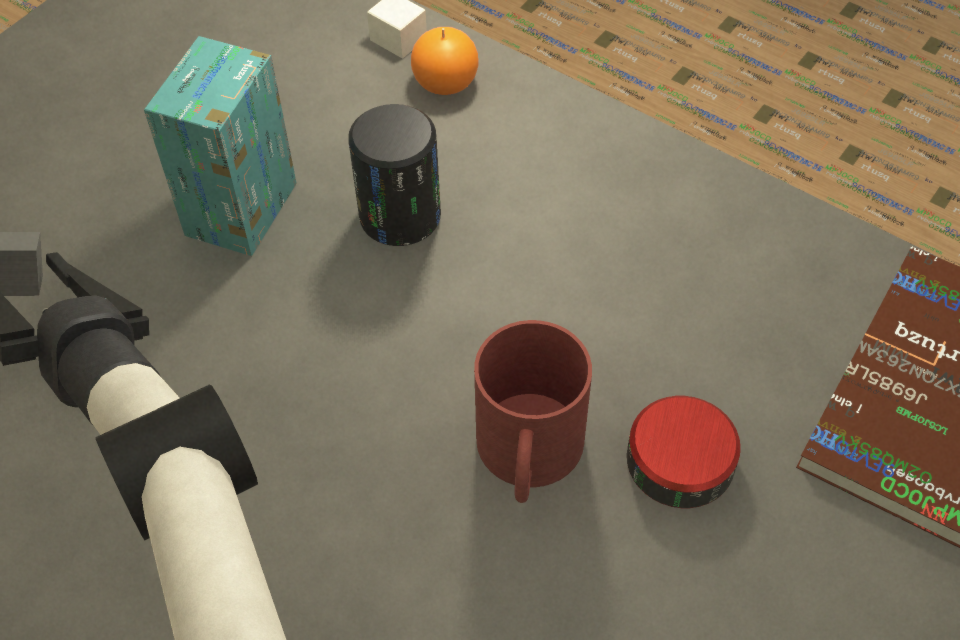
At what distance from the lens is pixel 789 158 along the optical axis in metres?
2.246

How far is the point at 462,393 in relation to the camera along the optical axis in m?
1.024

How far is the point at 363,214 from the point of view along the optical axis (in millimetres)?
1097

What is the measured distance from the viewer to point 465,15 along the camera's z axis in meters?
2.477

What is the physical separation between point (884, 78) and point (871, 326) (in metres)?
1.473

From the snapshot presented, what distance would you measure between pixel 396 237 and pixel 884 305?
420 millimetres

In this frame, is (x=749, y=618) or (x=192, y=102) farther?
(x=192, y=102)

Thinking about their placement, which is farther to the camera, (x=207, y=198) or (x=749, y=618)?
(x=207, y=198)

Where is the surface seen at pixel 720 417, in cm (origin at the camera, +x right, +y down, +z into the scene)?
(18.6, 7.6, 96.7)

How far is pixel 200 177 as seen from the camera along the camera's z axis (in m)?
1.040

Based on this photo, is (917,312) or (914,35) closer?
(917,312)

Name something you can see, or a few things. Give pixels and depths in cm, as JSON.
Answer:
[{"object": "box", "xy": [223, 144], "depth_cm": 99.3}, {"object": "can", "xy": [683, 451], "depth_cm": 95.0}]

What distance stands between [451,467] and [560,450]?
0.097 m

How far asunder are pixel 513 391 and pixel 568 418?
114 millimetres

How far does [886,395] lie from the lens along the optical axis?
3.262 ft

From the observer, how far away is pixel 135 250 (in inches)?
43.91

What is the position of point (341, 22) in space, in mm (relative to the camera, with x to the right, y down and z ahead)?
(-143, -307, 1286)

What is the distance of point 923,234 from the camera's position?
2141mm
